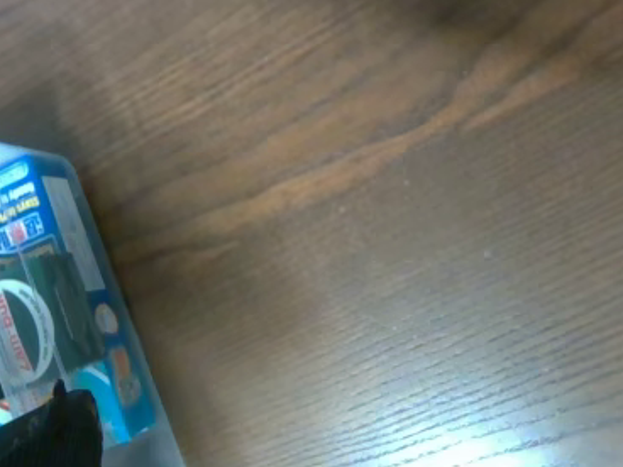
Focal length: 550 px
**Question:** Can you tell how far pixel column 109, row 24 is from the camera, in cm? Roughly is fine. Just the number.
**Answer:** 34

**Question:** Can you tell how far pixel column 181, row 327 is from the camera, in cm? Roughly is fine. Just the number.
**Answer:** 33

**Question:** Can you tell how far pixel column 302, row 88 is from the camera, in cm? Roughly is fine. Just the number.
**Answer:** 30

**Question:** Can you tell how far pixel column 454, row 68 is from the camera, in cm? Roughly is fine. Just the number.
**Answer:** 28

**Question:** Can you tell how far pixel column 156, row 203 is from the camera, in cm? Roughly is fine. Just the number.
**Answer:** 34

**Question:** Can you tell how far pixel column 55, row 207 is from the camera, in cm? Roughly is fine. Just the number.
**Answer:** 32

